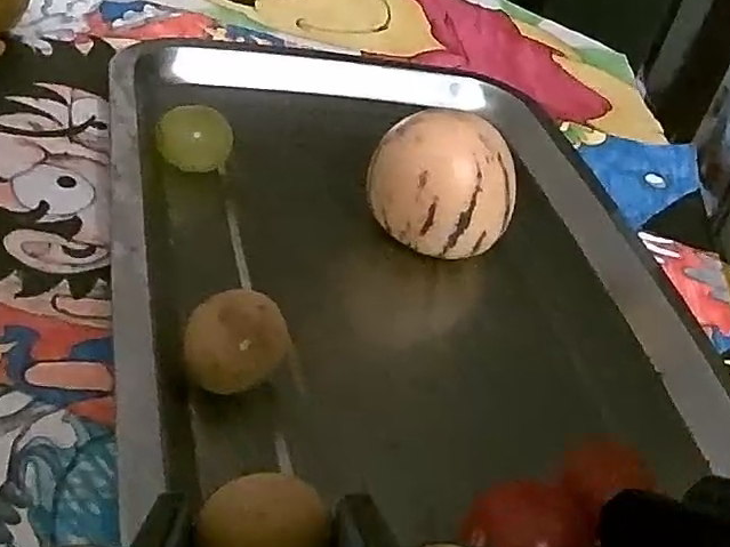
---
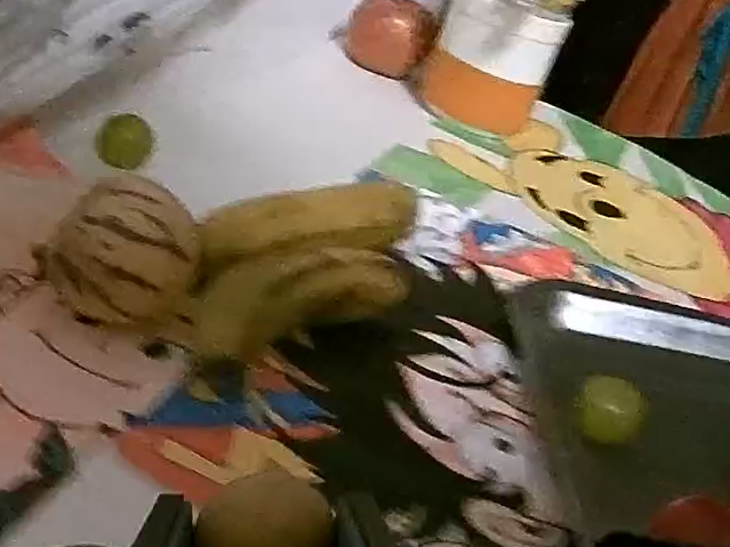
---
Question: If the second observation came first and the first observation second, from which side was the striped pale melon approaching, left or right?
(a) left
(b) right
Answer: a

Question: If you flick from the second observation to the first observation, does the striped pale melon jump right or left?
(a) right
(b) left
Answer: a

